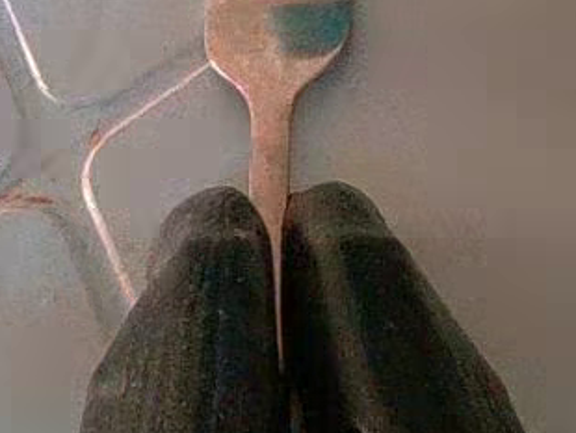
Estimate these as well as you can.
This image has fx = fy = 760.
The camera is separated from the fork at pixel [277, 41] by 11.7 cm.
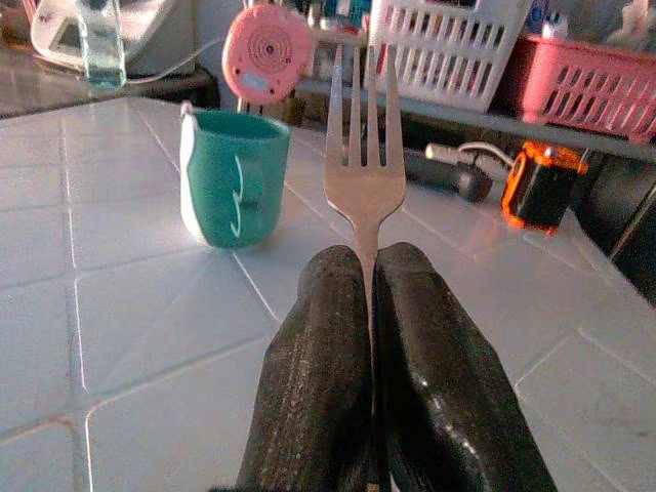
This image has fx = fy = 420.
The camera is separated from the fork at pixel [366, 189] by 12.0 cm.
